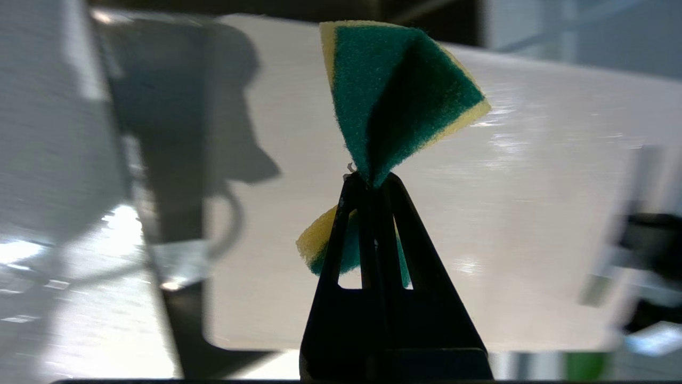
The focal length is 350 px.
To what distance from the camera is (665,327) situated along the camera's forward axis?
310mm

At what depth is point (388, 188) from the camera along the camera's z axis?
11.8 cm

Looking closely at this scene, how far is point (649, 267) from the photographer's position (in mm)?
303

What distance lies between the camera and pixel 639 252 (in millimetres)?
307

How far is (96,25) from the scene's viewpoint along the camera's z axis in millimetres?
235
